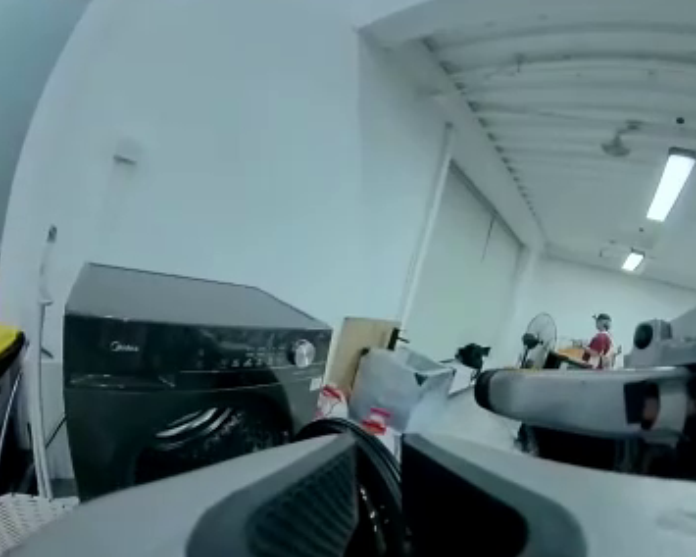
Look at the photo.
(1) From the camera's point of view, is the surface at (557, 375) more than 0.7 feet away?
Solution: No.
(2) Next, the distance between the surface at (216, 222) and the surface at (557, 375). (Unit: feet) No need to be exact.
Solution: 4
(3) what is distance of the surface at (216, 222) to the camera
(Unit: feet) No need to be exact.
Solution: 4
